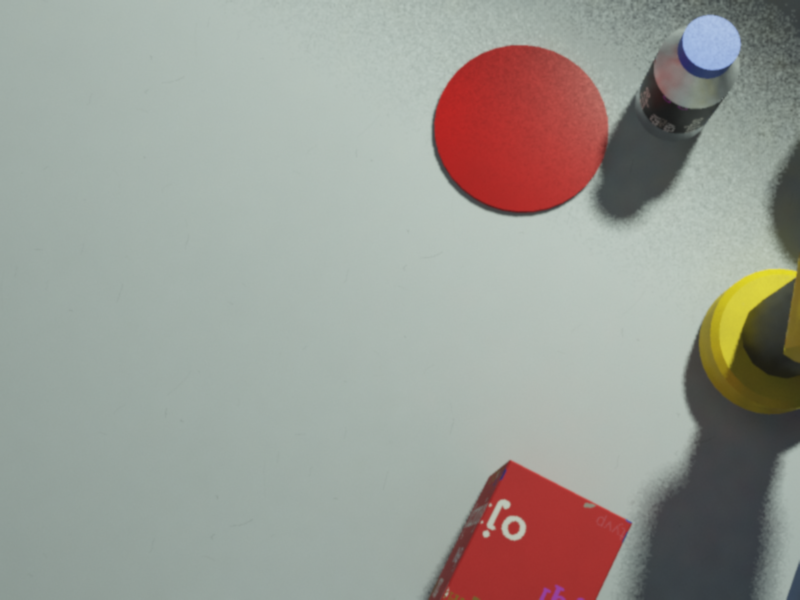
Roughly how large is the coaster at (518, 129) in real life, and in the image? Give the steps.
Actual span ~ 10.2 cm
Endpoints: (435, 129), (608, 129)
Span in pixels = 608 - 435 = 173 px
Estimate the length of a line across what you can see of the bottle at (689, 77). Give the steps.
Actual span ~ 4.3 cm
Endpoints: (656, 55), (722, 99)
Span in pixels = sqrt((722 - 656)**2 + (99 - 55)**2) = 79 px
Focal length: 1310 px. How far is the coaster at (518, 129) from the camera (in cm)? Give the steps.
Distance from the camera = focal length * actual span / span in pixels = 1310 * 10.2 / 173 = 77.2 cm
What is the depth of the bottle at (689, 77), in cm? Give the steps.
Distance from the camera = focal length * actual span / span in pixels = 1310 * 4.3 / 79 = 71.3 cm
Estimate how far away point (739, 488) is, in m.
0.73
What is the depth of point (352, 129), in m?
0.77
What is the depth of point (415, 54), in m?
0.78
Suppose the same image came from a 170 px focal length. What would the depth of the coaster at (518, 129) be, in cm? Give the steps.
Distance from the camera = focal length * actual span / span in pixels = 170 * 10.2 / 173 = 10.0 cm
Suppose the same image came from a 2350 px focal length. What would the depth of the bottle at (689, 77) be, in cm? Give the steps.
Distance from the camera = focal length * actual span / span in pixels = 2350 * 4.3 / 79 = 127.9 cm
